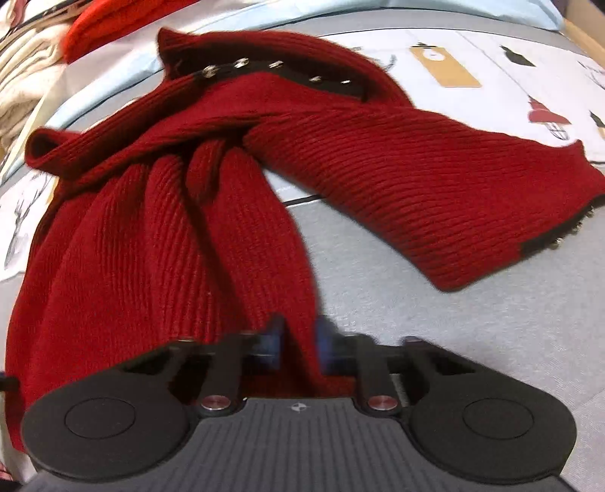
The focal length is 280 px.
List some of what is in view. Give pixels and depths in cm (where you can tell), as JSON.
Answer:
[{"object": "sweater", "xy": [159, 242], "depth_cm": 14.5}, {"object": "bright red garment", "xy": [113, 22]}, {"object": "cream folded cloth", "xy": [22, 76]}, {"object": "black studded collar band", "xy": [281, 71]}]

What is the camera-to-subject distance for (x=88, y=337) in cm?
14.1

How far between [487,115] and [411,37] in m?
0.204

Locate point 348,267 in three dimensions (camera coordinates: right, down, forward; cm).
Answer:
(3.2, 0.8, 18.5)

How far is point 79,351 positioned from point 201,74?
0.263m

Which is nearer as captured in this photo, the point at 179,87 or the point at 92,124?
the point at 179,87

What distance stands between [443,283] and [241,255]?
12.2cm

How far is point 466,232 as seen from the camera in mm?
144

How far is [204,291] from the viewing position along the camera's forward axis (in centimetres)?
13.2

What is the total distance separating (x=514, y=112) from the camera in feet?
0.700

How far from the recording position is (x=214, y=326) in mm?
125

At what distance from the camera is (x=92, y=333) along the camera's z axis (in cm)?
14.2

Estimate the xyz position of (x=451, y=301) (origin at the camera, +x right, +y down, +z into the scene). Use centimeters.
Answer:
(9.6, 2.9, 16.0)

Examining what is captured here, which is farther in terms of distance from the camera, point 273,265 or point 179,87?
point 179,87

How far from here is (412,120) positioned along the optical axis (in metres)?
0.150

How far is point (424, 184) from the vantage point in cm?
14.5

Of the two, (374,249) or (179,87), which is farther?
(179,87)

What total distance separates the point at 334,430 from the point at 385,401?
0.015m
